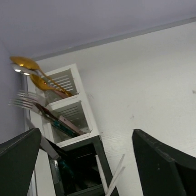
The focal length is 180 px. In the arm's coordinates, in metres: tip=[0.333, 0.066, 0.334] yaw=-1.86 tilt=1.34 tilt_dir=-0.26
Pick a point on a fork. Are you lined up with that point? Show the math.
Fork: pixel (28, 100)
Spot straight below the gripper: (100, 168)
Offset right in the image ≈ -0.135 m
Offset up in the image ≈ 0.121 m
Image right, in the arm's axes = (cos(yaw), sin(yaw)) = (cos(-1.86), sin(-1.86)) = (-0.285, -0.958)
Image up, in the arm's axes = (-sin(yaw), cos(yaw)) = (0.958, -0.285)
Move = offset right × image right + offset up × image up = -0.135 × (-0.285, -0.958) + 0.121 × (0.958, -0.285) = (0.154, 0.095) m
New position = tip + move = (0.333, 0.066) + (0.154, 0.095) = (0.487, 0.161) m
Distance to move = √(0.154² + 0.095²) = 0.181 m
Lined up (within 0.02 m)? 0.181 ≥ 0.02, so no
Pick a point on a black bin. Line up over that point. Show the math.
Black bin: pixel (102, 152)
Spot straight below the gripper: (100, 168)
Offset right in the image ≈ 0.005 m
Offset up in the image ≈ 0.029 m
Image right, in the arm's axes = (cos(yaw), sin(yaw)) = (cos(-1.86), sin(-1.86)) = (-0.285, -0.958)
Image up, in the arm's axes = (-sin(yaw), cos(yaw)) = (0.958, -0.285)
Move = offset right × image right + offset up × image up = 0.005 × (-0.285, -0.958) + 0.029 × (0.958, -0.285) = (0.026, -0.013) m
New position = tip + move = (0.333, 0.066) + (0.026, -0.013) = (0.359, 0.053) m
Distance to move = √(0.026² + (-0.013)²) = 0.029 m
Lined up before moving (within 0.02 m)? 0.029 ≥ 0.02, so no
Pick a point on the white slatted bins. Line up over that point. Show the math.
White slatted bins: pixel (68, 81)
Spot straight below the gripper: (100, 168)
Offset right in the image ≈ -0.081 m
Offset up in the image ≈ 0.222 m
Image right, in the arm's axes = (cos(yaw), sin(yaw)) = (cos(-1.86), sin(-1.86)) = (-0.285, -0.958)
Image up, in the arm's axes = (-sin(yaw), cos(yaw)) = (0.958, -0.285)
Move = offset right × image right + offset up × image up = -0.081 × (-0.285, -0.958) + 0.222 × (0.958, -0.285) = (0.236, 0.014) m
New position = tip + move = (0.333, 0.066) + (0.236, 0.014) = (0.569, 0.080) m
Distance to move = √(0.236² + 0.014²) = 0.236 m
Lined up before moving (within 0.02 m)? 0.236 ≥ 0.02, so no
